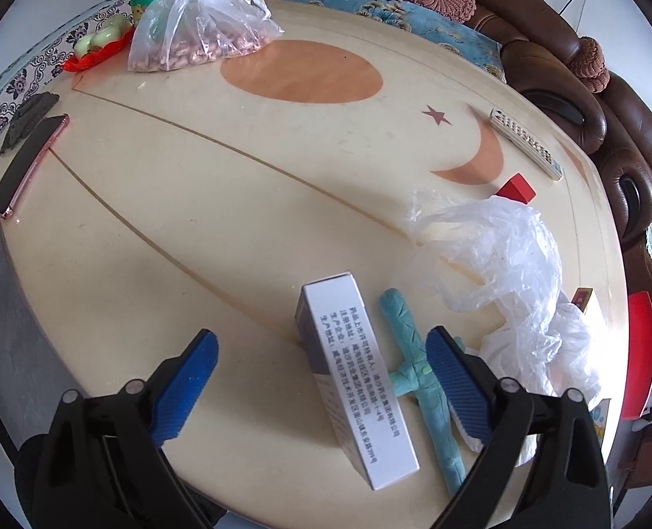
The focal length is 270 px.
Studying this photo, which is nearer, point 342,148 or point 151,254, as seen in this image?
point 151,254

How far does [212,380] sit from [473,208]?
182mm

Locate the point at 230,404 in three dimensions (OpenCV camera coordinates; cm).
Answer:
(-5.2, 7.8, 12.7)

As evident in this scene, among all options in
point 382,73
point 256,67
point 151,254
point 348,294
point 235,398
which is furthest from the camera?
point 382,73

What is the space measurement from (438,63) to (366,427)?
53.1 cm

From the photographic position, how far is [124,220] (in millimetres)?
157

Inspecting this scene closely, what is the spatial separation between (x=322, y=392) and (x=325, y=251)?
0.285 ft

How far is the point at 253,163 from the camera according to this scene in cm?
19.0

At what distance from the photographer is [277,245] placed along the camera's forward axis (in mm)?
168

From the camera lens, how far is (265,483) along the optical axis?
111 mm

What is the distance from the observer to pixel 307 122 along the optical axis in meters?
0.22

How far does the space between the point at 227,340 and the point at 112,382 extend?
0.09 meters

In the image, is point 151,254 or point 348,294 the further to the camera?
point 151,254

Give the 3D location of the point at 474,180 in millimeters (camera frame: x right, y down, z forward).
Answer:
(146, -82, 225)

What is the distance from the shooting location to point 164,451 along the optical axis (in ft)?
0.35

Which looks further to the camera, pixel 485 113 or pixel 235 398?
pixel 485 113

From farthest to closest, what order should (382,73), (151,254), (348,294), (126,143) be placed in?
(382,73) → (126,143) → (151,254) → (348,294)

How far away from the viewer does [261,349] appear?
0.14 m

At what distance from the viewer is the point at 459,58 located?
39.9cm

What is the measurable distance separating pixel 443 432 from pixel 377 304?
0.09 meters

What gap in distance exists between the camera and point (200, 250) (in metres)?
0.16

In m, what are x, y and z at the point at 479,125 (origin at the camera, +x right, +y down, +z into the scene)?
(0.202, -0.182, 0.275)

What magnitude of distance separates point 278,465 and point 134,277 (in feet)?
0.48
